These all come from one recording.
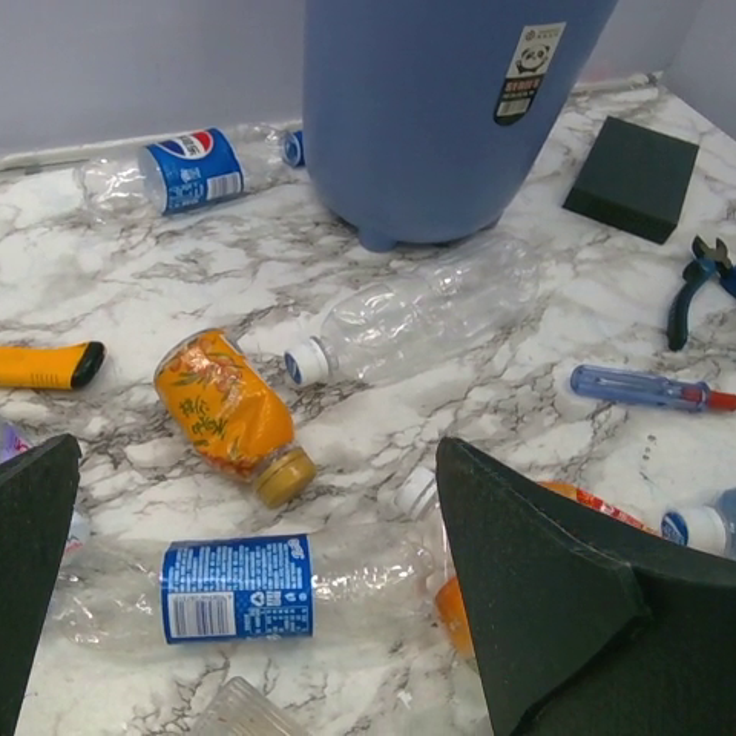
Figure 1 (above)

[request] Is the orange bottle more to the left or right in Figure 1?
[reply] left
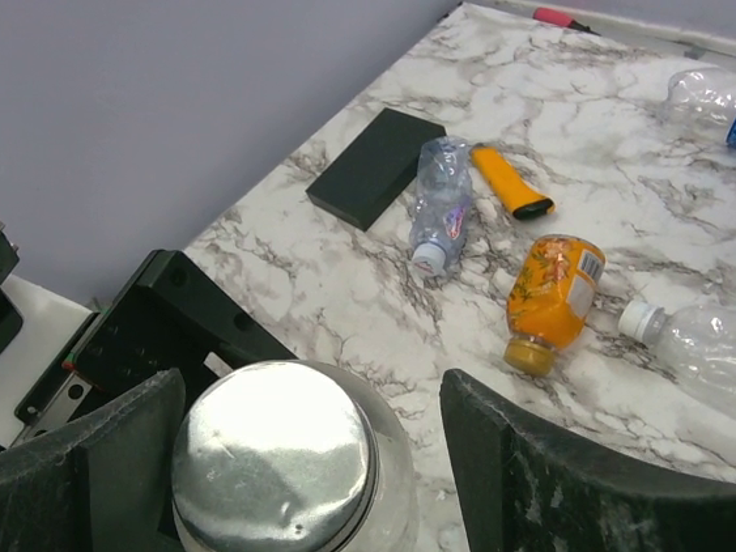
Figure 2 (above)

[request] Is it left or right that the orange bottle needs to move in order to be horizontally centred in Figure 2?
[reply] left
